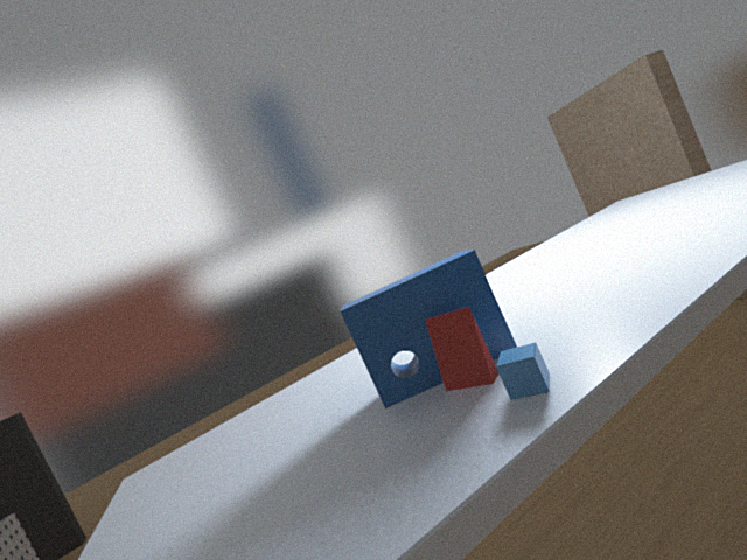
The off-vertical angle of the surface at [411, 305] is 0 degrees.
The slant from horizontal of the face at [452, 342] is 75 degrees.
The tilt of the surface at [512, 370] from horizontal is 89 degrees.
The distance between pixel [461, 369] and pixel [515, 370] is 9 cm.
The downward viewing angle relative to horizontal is 3 degrees.
